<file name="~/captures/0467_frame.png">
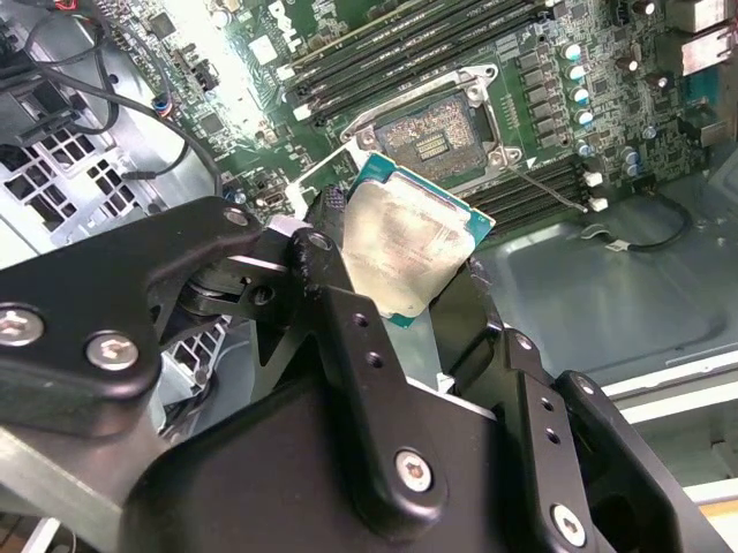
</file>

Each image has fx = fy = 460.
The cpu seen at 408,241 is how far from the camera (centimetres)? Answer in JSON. {"answer_cm": 13.6}
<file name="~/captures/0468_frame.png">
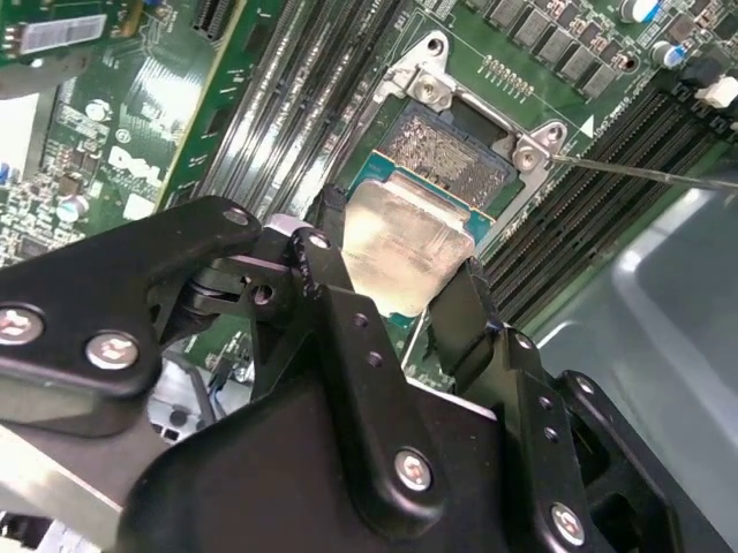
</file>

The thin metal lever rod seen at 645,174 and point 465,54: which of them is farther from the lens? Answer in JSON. {"answer": "point 465,54"}
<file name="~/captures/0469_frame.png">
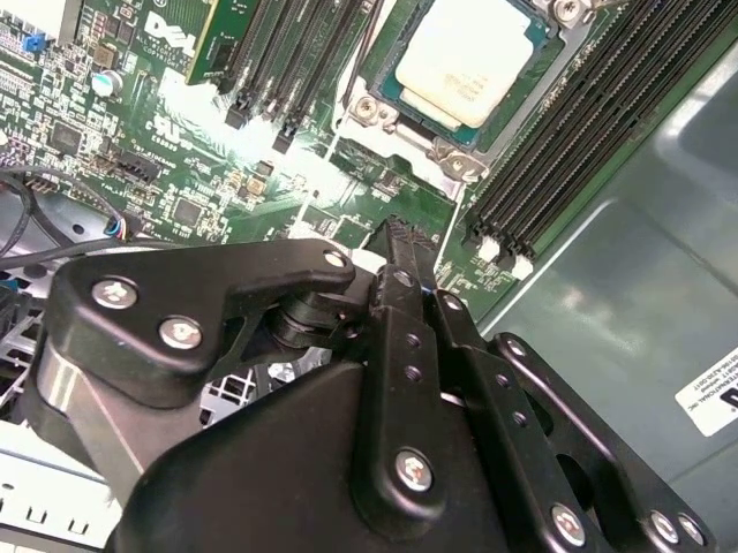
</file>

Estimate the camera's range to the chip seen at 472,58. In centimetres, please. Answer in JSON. {"answer_cm": 17.5}
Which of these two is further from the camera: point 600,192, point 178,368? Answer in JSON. {"answer": "point 600,192"}
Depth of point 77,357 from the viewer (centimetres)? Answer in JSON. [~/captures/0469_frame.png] {"answer_cm": 6.6}
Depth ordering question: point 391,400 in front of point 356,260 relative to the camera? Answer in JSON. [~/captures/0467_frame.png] {"answer": true}
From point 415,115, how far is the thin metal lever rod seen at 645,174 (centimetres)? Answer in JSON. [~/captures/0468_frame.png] {"answer_cm": 7.7}
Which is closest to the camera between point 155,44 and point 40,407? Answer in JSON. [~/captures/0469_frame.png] {"answer": "point 40,407"}
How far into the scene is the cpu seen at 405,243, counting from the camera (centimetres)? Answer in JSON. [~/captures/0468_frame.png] {"answer_cm": 14.4}
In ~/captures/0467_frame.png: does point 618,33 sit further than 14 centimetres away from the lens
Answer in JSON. {"answer": true}
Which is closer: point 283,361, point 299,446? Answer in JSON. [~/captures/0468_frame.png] {"answer": "point 299,446"}
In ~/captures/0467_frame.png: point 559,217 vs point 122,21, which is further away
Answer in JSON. {"answer": "point 559,217"}
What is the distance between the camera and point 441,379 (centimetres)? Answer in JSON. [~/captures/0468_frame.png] {"answer_cm": 24.6}
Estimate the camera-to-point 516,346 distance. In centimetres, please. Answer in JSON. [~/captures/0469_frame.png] {"answer_cm": 12.1}
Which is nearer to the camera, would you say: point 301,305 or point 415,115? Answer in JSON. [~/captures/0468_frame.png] {"answer": "point 301,305"}
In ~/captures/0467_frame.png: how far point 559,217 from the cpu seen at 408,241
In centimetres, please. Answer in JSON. {"answer_cm": 22.5}
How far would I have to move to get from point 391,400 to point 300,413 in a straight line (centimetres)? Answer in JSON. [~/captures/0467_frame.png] {"answer_cm": 1.5}
